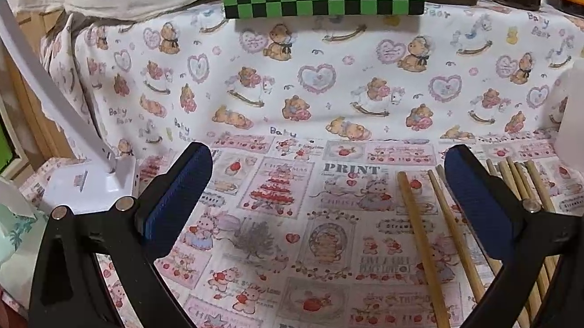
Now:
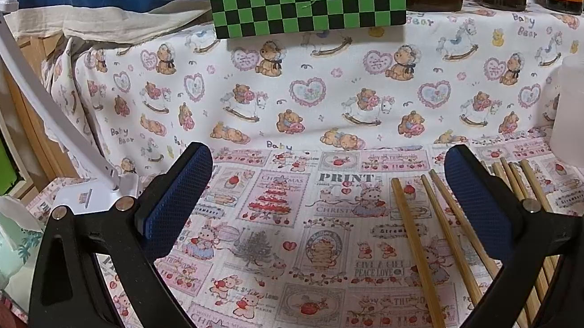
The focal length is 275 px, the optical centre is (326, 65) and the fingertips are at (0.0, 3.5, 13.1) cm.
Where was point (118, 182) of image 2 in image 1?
[114, 165]
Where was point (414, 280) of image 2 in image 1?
[419, 278]
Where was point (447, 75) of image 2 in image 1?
[459, 70]
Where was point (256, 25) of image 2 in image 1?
[268, 6]
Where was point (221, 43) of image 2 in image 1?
[229, 23]
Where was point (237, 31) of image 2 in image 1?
[247, 12]
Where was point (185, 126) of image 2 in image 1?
[186, 108]
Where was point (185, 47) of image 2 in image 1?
[190, 26]
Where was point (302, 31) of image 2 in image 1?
[315, 15]
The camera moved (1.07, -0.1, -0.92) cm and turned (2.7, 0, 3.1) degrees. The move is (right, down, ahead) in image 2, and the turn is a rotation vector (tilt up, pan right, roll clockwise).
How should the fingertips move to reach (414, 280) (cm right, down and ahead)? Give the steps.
Same point in image 1: (419, 278)
Lens distortion: too large to triangulate
Depth ≈ 13.8 cm
Right of the camera ≈ 6.0 cm
Down from the camera ≈ 14.7 cm
From the fingertips = (right, down, depth) - fingertips = (6.0, 14.7, 13.8) - (0.0, 3.5, 13.1) = (6.0, 11.2, 0.7) cm
Between the fingers? no
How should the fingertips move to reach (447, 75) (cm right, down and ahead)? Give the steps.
Same point in image 1: (459, 70)
Lens distortion: too large to triangulate
Depth ≈ 26.6 cm
Right of the camera ≈ 12.6 cm
Down from the camera ≈ 1.1 cm
From the fingertips = (right, down, depth) - fingertips = (12.6, 1.1, 26.6) - (0.0, 3.5, 13.1) = (12.6, -2.4, 13.5) cm
Between the fingers? no
